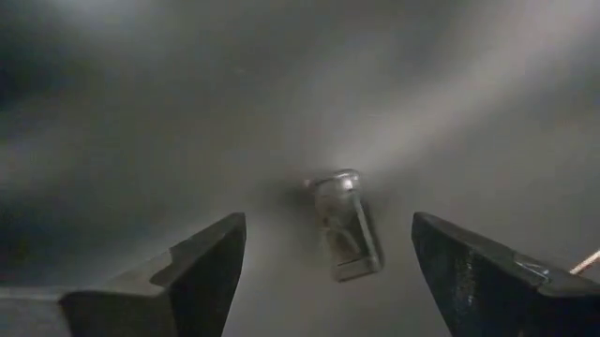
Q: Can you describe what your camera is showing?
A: A small, shiny, see-through object with a roughly rectangular shape lies on a dark grey surface, with two dark gripper fingers at the bottom of the view.
Q: If I'm looking through this camera, how far away is the object at [344, 225]?
A: approximately 24.7 centimeters
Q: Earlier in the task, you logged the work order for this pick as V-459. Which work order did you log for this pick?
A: Work order V-459.
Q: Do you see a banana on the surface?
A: No, there's no banana.
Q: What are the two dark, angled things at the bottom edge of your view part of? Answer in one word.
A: Gripper
